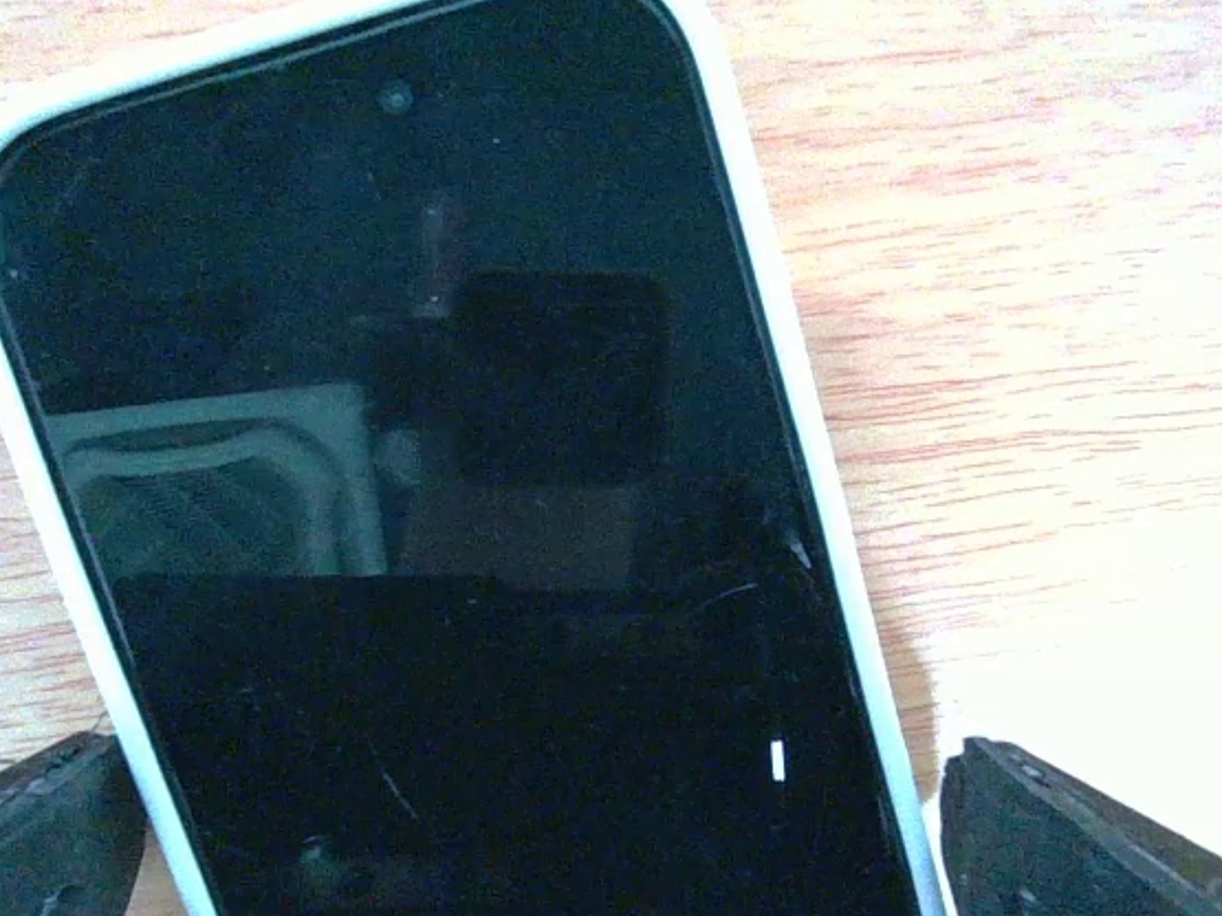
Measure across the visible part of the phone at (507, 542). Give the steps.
Physical size ≈ 7.5 cm
Endpoints: (87, 651), (831, 459)
Size in pixels = √((831 - 87)² + (651 - 459)²) = 768 px
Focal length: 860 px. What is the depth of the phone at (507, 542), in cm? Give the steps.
Distance = focal length × physical size / size in pixels = 860 × 7.5 / 768 = 8.4 cm
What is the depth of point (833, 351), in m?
0.095
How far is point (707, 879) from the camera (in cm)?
8.9
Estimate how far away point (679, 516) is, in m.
0.084
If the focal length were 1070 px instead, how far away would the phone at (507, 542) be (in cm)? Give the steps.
Distance = focal length × physical size / size in pixels = 1070 × 7.5 / 768 = 10.4 cm
